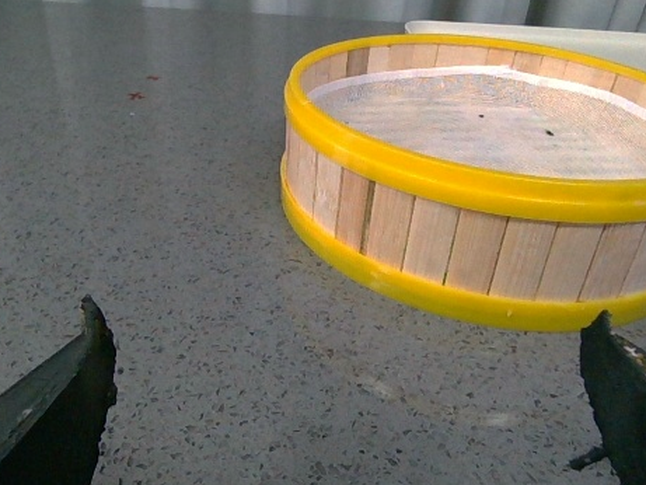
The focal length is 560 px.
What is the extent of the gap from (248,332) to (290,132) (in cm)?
10.1

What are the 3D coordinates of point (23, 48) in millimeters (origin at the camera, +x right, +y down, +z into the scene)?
(-304, -197, 542)

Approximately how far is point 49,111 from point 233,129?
140 millimetres

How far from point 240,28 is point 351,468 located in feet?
1.97

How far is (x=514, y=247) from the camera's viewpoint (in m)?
0.21

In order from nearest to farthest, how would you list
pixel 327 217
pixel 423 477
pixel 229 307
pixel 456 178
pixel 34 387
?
pixel 34 387 → pixel 423 477 → pixel 456 178 → pixel 229 307 → pixel 327 217

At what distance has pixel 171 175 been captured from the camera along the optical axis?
12.85 inches

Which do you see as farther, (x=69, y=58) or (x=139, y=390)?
(x=69, y=58)

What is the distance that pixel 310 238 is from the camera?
0.875ft

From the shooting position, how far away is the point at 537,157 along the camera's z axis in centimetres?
31.2

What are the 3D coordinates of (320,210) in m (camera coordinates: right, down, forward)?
(-0.002, -0.015, 0.256)

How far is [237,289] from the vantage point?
0.795 feet

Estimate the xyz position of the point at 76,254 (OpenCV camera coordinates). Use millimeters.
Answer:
(-115, 6, 255)

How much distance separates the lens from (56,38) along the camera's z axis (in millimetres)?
585

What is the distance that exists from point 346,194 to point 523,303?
8.3 centimetres

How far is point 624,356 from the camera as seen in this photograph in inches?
3.57

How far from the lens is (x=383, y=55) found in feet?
1.20

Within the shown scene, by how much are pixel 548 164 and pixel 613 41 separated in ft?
1.60

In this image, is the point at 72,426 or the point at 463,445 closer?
the point at 72,426

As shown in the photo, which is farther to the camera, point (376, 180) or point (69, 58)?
point (69, 58)

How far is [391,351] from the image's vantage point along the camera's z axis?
0.22m

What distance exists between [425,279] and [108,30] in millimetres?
557

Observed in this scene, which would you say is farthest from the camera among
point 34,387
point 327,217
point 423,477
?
point 327,217
